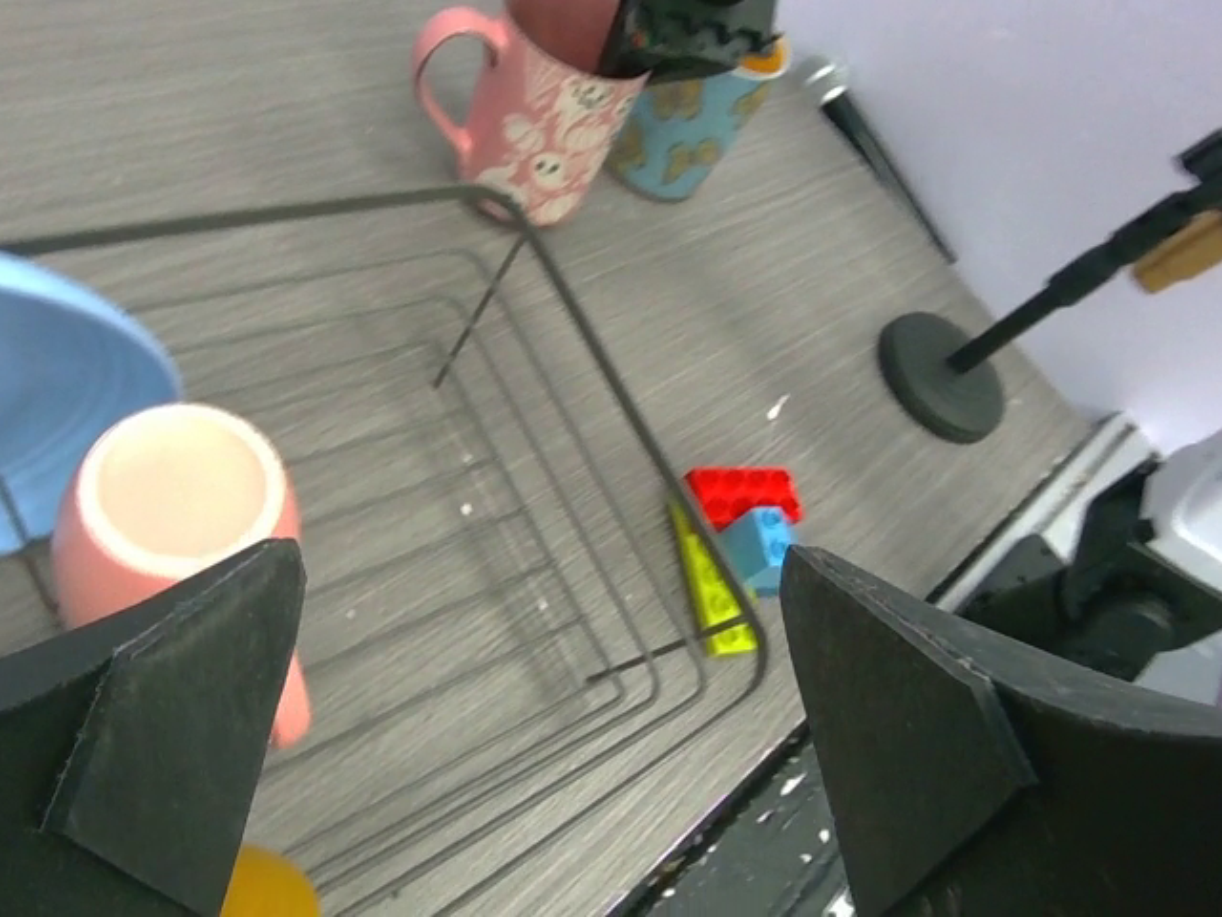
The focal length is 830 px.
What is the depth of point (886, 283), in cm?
65.6
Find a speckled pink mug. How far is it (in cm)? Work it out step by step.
Position in the image: (180, 495)
Edges: (51, 543), (276, 450)
Apparent size = sqrt((276 - 51)^2 + (543 - 450)^2) = 243 px
Real size ≈ 7.1 cm
Distance from the camera = focal length * real size / apparent size = 830 * 7.1 / 243 = 24.3 cm
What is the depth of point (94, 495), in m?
0.237
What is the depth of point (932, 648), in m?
0.092
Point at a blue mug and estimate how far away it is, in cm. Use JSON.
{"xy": [680, 132], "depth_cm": 53.8}
